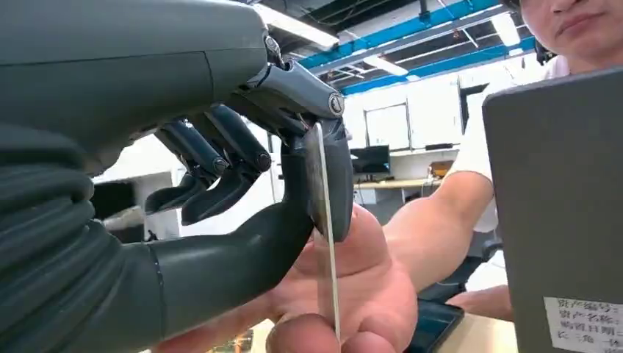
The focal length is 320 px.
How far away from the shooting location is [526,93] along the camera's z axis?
0.11 meters

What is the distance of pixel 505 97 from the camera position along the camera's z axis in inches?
4.64

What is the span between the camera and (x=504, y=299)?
45.2cm

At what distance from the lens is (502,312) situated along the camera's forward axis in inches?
17.44

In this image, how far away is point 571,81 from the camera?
4.17 inches
